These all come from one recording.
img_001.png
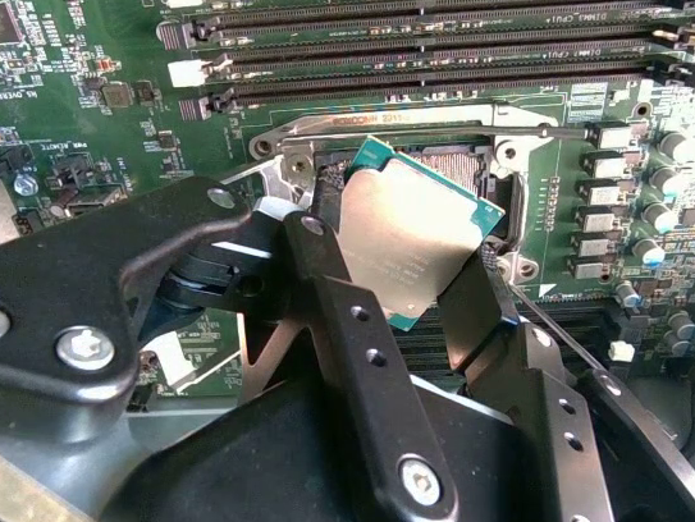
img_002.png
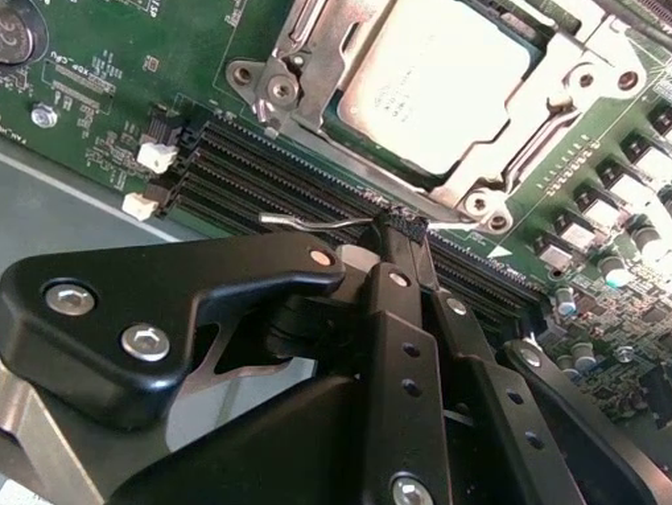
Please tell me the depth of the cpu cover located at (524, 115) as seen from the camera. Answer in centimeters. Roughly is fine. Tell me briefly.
It's about 15 cm away.

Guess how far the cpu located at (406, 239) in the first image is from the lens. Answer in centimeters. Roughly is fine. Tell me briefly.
Depth: 15 cm.

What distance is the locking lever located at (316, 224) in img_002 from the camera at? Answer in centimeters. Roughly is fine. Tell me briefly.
Maybe 18 cm.

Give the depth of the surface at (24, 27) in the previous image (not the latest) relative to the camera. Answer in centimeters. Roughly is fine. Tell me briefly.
It's roughly 16 cm from the lens.

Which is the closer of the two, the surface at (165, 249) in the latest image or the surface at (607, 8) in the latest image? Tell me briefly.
The surface at (165, 249) in the latest image sits closer.

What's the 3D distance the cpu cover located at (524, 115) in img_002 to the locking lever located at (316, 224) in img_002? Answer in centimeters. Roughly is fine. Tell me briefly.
It's about 8 cm.

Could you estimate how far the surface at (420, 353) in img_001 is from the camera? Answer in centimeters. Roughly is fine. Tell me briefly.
The camera is 22 cm from the surface at (420, 353) in img_001.

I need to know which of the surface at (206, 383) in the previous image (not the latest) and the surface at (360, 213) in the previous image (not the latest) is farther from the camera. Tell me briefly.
The surface at (206, 383) in the previous image (not the latest), by depth.

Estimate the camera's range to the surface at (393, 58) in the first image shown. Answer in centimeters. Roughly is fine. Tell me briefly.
About 15 cm from the camera.

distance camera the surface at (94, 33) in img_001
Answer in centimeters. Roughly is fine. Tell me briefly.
Roughly 16 cm.

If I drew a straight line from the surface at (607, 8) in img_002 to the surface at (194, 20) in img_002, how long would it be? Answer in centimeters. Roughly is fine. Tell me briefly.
Best guess: 11 cm.

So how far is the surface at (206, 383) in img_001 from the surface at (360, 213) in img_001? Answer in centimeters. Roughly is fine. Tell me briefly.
It comes to 14 cm.

